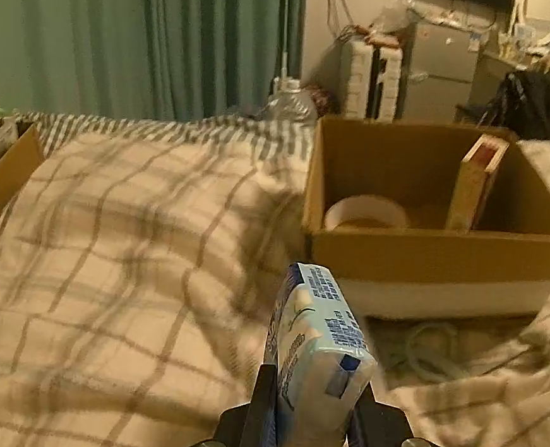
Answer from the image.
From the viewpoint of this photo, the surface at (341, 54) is 203 cm away.
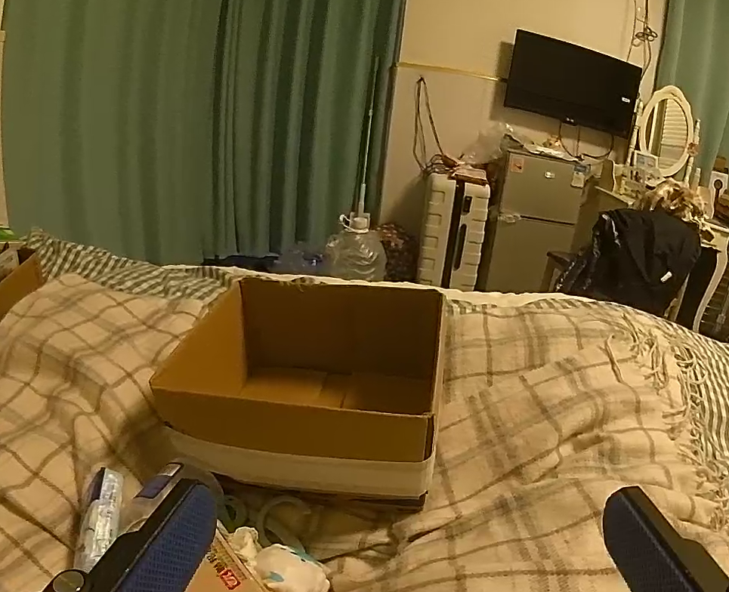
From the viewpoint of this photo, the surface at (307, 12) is 209 cm away.
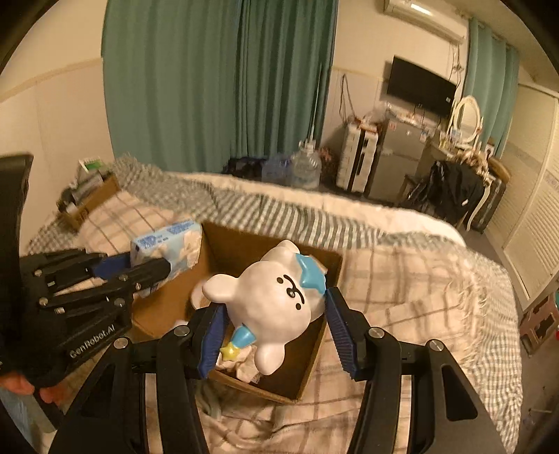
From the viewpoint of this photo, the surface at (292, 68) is 161 cm away.
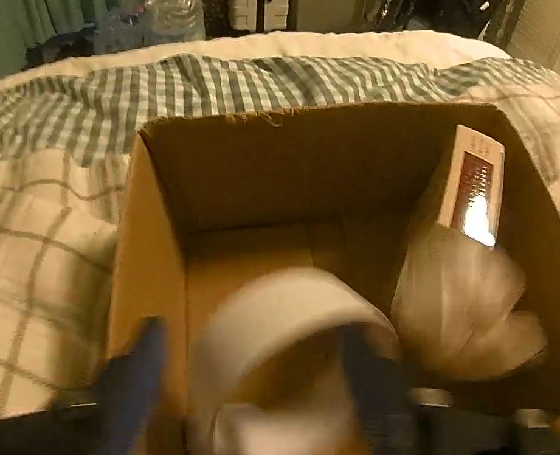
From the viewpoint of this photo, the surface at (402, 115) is 19 cm away.
